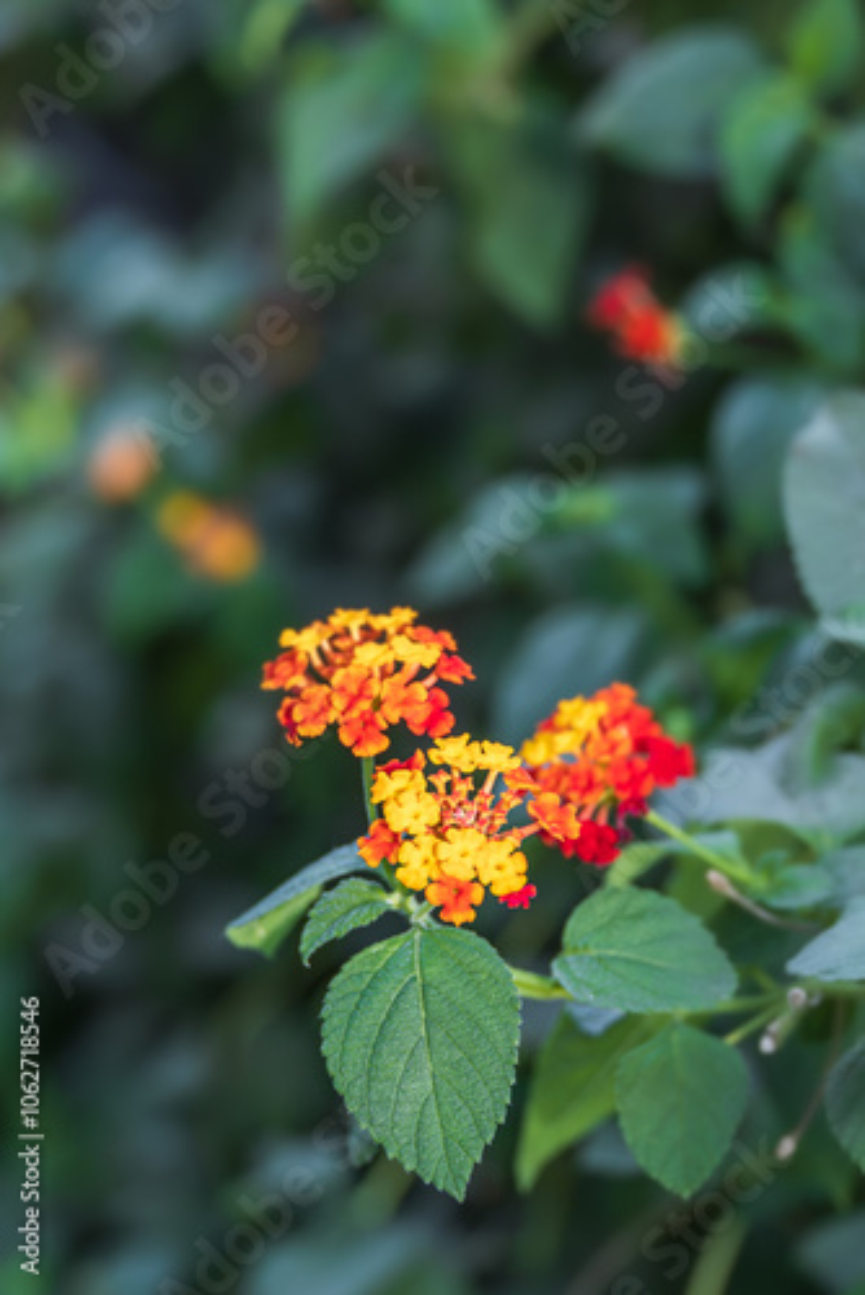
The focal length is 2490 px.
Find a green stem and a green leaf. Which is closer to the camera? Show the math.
Green stem: at (700, 850), depth ~ 40.3 cm
Green leaf: at (426, 1047), depth ~ 35.3 cm
Comparison: 35.3 < 40.3
Answer: green leaf
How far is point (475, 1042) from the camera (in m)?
0.353
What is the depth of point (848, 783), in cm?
44.1
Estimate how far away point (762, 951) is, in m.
0.424
